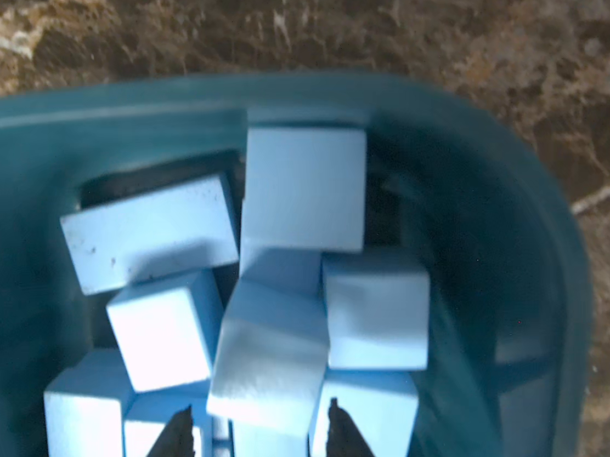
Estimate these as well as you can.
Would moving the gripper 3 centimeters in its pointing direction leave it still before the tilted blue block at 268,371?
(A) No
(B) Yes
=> (A) No
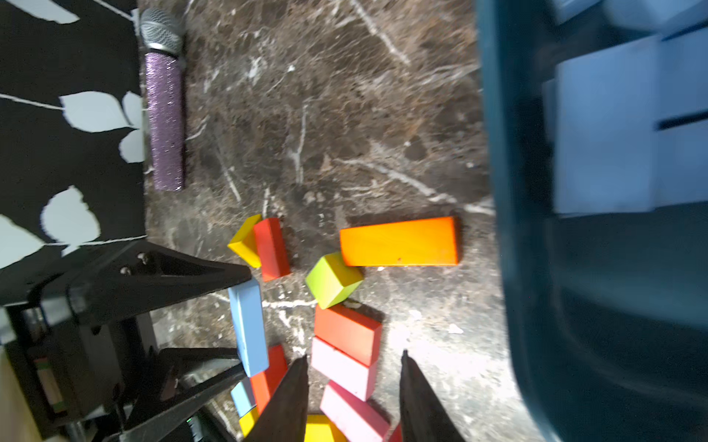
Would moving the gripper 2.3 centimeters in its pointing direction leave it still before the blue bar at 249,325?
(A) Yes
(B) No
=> (A) Yes
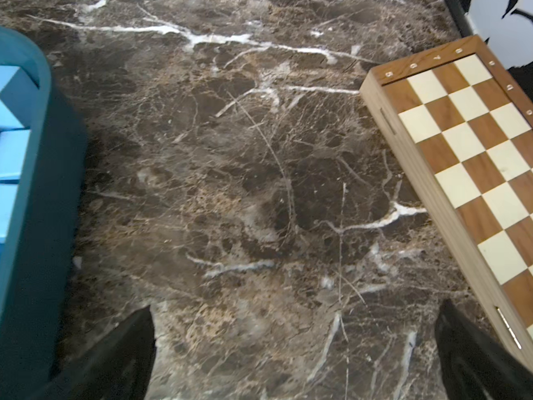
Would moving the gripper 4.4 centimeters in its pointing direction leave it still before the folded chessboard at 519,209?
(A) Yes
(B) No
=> (A) Yes
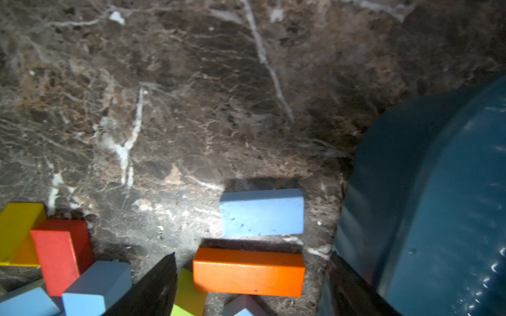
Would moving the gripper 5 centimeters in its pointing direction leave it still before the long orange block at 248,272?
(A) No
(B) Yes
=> (A) No
